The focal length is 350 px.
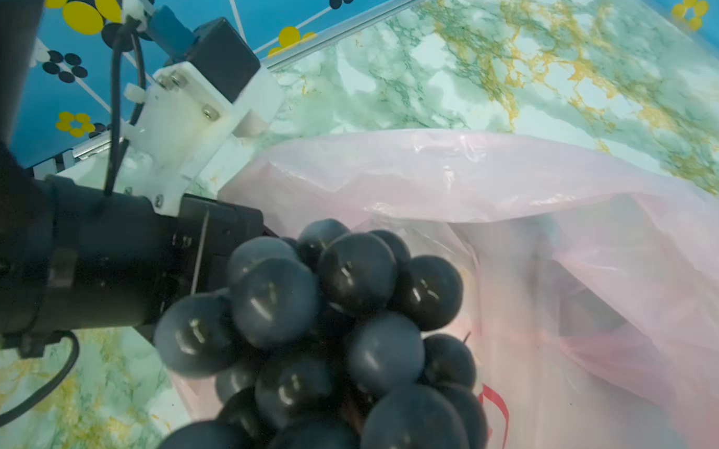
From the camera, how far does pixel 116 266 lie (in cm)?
15.1

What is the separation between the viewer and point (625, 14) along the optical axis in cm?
36.0

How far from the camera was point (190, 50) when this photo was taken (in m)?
0.18

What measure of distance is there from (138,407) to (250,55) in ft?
0.80

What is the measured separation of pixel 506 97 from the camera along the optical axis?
337 millimetres

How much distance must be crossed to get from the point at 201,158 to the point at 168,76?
0.120ft

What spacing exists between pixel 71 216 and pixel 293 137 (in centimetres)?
23.0

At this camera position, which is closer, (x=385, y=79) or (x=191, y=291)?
(x=191, y=291)

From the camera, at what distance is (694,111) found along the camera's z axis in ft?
0.97

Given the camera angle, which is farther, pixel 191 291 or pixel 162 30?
pixel 162 30

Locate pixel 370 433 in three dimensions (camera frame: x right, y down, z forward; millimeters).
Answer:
(3, 39, 68)

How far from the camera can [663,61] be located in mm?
326

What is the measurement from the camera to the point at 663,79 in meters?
0.32

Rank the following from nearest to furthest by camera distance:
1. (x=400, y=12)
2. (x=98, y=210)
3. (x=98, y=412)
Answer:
(x=98, y=210), (x=98, y=412), (x=400, y=12)

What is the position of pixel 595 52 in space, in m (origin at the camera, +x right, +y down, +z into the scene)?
(0.244, -0.166, 0.344)

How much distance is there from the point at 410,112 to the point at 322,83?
0.10 meters

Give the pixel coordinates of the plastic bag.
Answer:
[634, 269]

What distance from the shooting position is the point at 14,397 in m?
0.29
